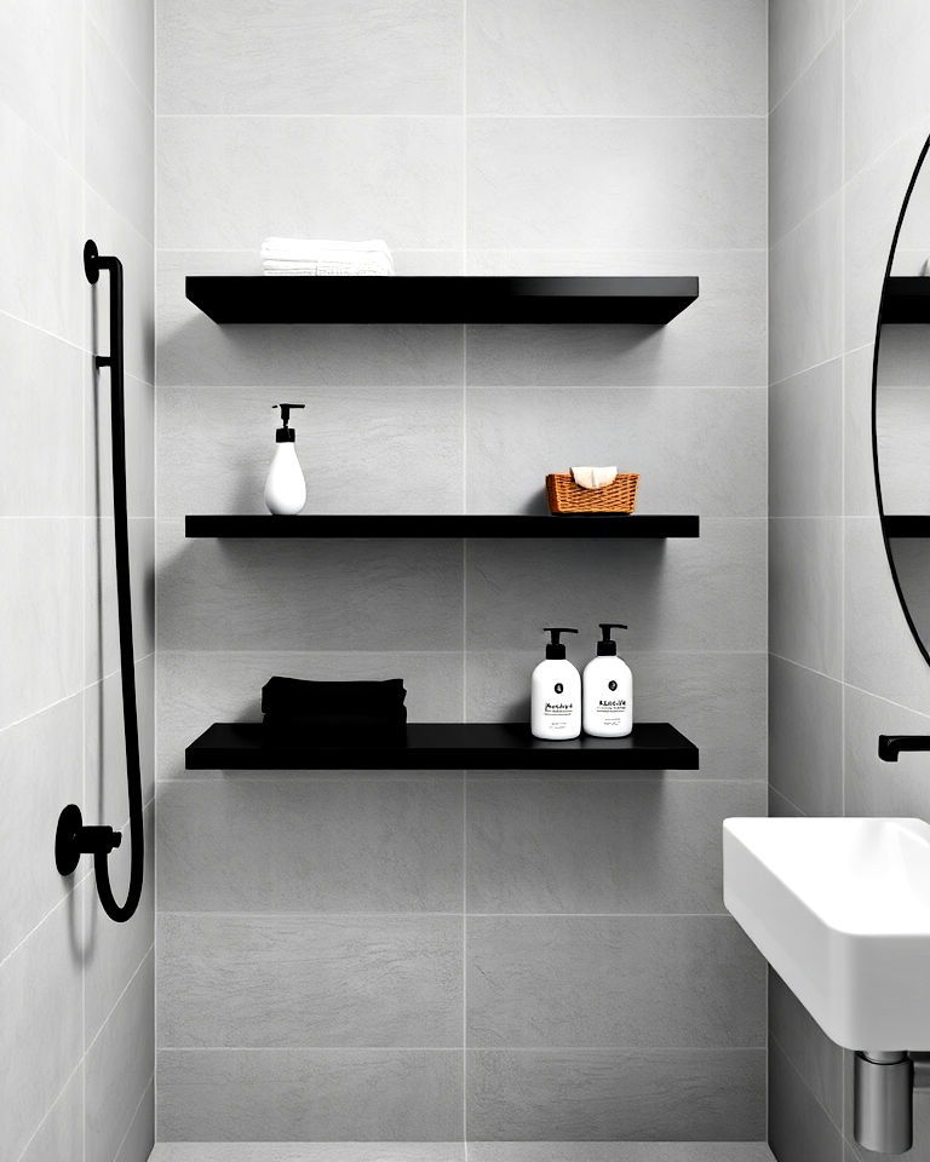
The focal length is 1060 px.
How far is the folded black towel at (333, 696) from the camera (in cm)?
190.8
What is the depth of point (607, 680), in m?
1.94
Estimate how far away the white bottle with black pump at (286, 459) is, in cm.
191.4
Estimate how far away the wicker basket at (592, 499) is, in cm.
189.7
